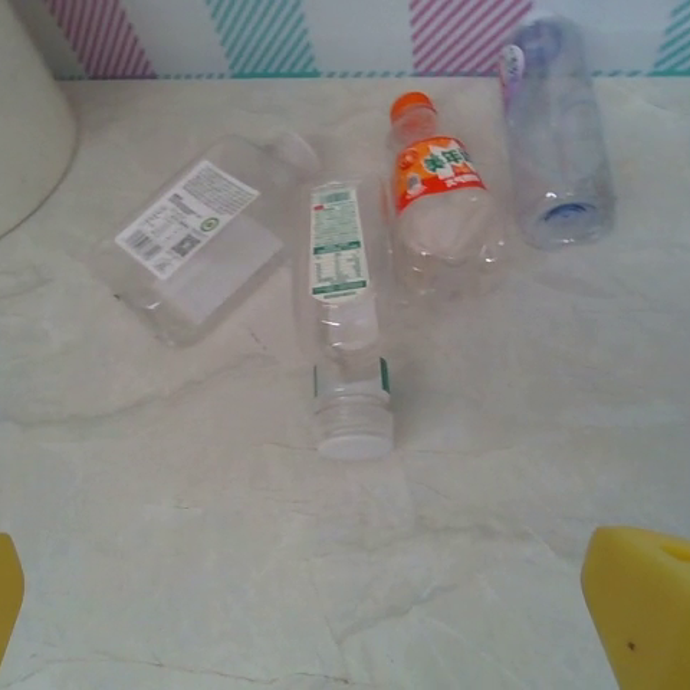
Q1. With the camera held level facing north, which way from centre lies the bottle at column 558, row 154, west or east?
A: east
B: west
A1. A

Q2. Which way, left or right, would I slide the gripper in a photo edit to move it toward the bottle at column 558, row 154?
A: right
B: left
A2. A

